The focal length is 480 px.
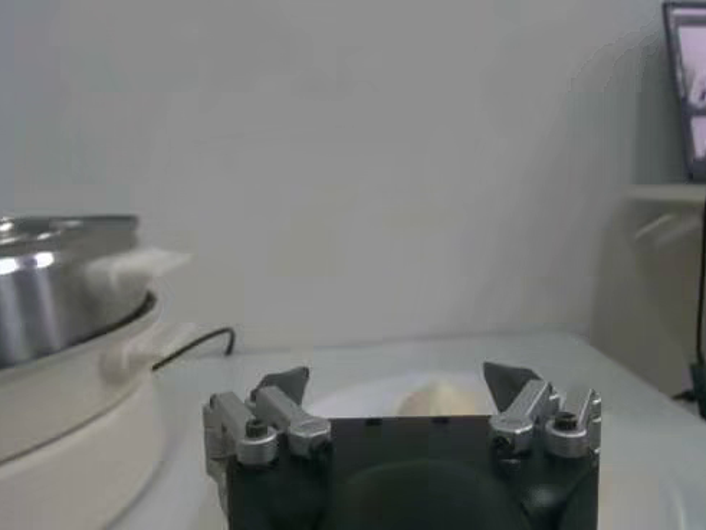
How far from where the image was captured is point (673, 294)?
790 mm

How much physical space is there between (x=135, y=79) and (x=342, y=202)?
0.304 m

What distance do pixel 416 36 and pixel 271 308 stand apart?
43.4cm

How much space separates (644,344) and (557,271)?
0.227m

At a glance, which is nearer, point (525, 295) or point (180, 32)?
point (180, 32)

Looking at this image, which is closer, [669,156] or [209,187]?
[209,187]

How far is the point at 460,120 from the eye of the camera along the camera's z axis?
690 mm

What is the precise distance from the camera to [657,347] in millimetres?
800

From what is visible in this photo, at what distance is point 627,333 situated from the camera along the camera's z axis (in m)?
0.789

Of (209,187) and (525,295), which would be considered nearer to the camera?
(209,187)

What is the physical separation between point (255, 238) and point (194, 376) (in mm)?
199

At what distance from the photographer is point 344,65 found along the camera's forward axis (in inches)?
25.67

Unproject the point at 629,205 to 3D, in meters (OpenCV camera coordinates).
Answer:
(0.460, -0.099, 0.757)

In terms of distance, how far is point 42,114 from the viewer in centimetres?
61.4

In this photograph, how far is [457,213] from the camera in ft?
2.341

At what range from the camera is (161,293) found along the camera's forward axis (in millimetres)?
670

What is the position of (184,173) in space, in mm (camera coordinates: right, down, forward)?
(-222, -121, 648)

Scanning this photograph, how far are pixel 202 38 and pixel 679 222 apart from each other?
686 mm

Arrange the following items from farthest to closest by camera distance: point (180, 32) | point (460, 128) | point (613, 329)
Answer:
point (613, 329)
point (460, 128)
point (180, 32)

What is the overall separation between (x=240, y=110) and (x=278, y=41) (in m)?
0.102

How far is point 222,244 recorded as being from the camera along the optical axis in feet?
2.198

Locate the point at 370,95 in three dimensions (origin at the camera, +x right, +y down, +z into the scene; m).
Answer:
(0.025, -0.235, 0.664)

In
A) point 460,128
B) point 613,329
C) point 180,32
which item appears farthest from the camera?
point 613,329
